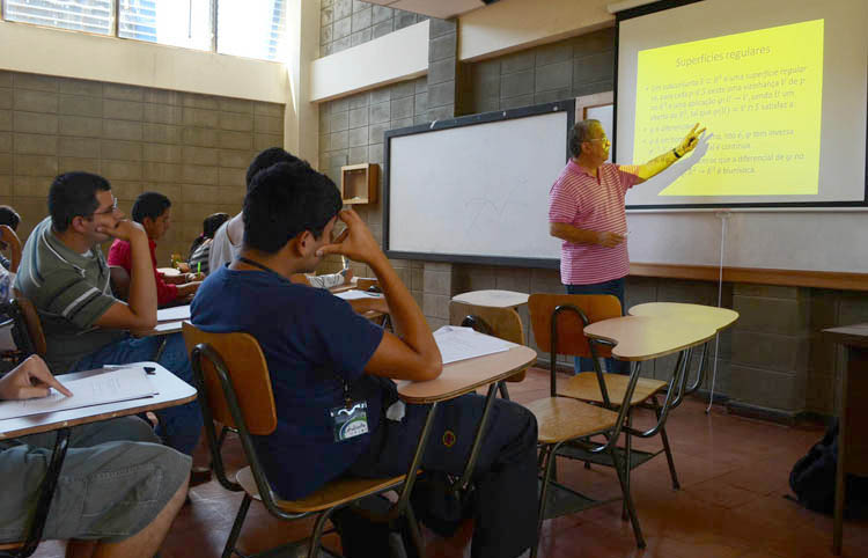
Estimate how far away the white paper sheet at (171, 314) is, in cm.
259.9
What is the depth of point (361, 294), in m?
2.980
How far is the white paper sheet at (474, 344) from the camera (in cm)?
175.5
